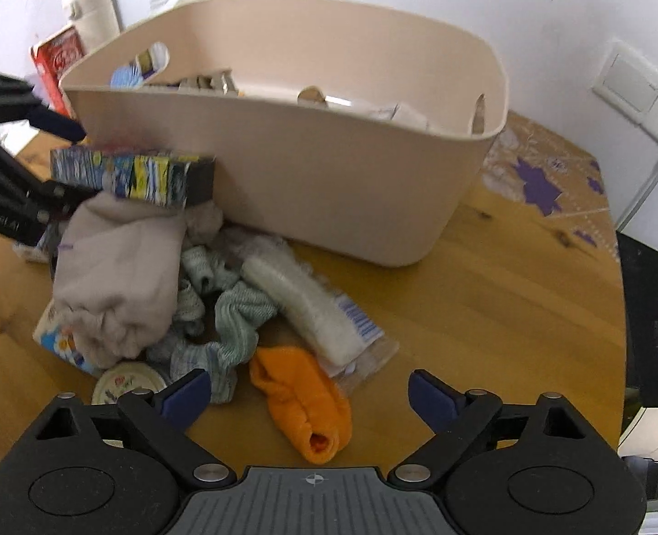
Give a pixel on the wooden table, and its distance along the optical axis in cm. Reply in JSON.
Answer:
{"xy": [499, 302], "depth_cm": 21.6}

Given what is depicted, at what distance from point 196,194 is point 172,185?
0.043ft

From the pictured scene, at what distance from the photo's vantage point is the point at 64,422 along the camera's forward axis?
2.54 inches

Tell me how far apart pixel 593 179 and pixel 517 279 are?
0.233m

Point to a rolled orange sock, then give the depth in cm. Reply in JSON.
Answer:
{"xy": [302, 403], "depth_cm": 15.5}

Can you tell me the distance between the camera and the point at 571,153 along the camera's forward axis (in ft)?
1.103

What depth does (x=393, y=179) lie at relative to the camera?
0.485 ft

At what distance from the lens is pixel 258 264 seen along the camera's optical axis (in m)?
0.191

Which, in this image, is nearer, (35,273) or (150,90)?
(150,90)

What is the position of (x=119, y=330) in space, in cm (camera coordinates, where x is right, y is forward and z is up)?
(-9.4, 13.3, -2.7)

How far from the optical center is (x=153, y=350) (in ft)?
0.544

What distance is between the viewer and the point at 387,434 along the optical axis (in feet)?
0.533

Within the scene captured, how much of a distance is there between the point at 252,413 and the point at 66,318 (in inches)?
4.21

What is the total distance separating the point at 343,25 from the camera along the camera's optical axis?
253 millimetres

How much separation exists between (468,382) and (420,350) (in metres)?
0.036

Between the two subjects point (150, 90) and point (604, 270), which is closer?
point (150, 90)

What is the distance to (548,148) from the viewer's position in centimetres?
33.1

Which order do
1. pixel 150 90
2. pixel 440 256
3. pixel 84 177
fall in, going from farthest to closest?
pixel 440 256 → pixel 84 177 → pixel 150 90

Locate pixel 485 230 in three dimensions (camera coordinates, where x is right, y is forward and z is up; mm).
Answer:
(122, 251, 31)
